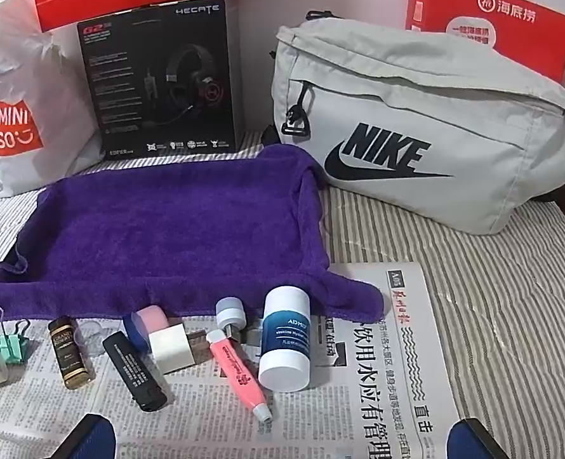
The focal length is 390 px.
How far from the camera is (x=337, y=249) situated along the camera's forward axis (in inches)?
15.22

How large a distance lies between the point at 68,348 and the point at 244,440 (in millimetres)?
172

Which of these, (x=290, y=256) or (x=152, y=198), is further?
(x=152, y=198)

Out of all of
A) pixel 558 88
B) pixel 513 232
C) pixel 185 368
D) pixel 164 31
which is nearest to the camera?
pixel 185 368

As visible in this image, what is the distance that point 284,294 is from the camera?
295 millimetres

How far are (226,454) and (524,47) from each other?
588 mm

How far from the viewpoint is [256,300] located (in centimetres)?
31.1

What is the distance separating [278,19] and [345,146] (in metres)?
0.25

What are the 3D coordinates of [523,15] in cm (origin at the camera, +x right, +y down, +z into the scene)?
(31.6, -31.0, 39.9)

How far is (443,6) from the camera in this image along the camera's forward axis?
41.4 cm

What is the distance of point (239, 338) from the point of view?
11.74 inches

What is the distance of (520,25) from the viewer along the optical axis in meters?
0.41

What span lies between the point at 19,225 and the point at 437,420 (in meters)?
0.55

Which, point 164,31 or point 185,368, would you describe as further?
point 164,31

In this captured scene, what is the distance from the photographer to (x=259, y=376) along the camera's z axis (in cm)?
25.2

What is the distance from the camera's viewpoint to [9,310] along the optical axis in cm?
31.6

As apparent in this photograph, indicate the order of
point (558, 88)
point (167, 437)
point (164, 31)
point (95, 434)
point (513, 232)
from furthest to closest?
point (164, 31)
point (513, 232)
point (558, 88)
point (167, 437)
point (95, 434)

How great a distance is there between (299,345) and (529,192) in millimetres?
307

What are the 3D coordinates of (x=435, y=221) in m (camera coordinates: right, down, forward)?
(0.175, -0.014, 0.426)

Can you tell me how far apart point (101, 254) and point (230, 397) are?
0.733 feet

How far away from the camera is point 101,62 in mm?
475

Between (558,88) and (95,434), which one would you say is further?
(558,88)

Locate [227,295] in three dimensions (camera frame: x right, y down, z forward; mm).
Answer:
(-44, 52, 308)
